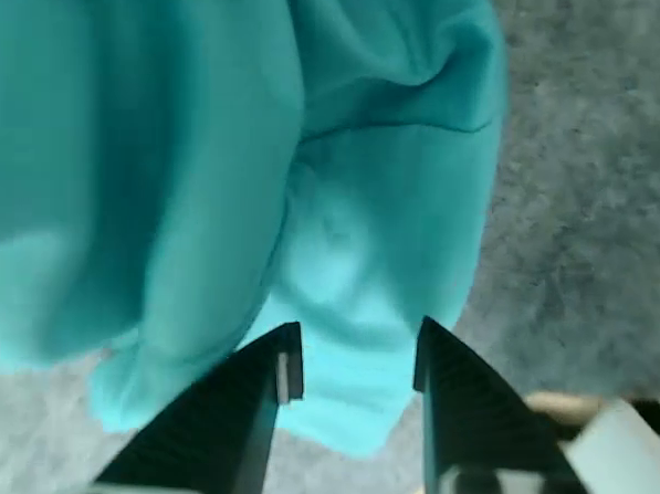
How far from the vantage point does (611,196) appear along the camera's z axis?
0.161 meters

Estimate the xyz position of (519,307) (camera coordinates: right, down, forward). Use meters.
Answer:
(0.066, 0.021, 0.177)

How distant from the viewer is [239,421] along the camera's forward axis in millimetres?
95

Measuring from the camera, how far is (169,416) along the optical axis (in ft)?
0.313

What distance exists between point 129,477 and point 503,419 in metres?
0.066

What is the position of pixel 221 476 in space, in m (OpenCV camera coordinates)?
(-0.018, 0.037, 0.081)

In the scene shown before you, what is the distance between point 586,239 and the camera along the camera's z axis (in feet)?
0.551

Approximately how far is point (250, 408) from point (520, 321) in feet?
0.379

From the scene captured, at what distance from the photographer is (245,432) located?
3.62 inches

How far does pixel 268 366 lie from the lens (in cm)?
11.4

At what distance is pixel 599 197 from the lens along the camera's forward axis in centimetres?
16.0

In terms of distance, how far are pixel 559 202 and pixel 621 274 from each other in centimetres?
4.0

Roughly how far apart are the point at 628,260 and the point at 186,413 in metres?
0.153

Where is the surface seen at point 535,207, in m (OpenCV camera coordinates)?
(0.065, -0.013, 0.160)

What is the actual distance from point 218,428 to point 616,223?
142mm

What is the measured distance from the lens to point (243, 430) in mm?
92

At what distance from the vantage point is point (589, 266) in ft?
0.567
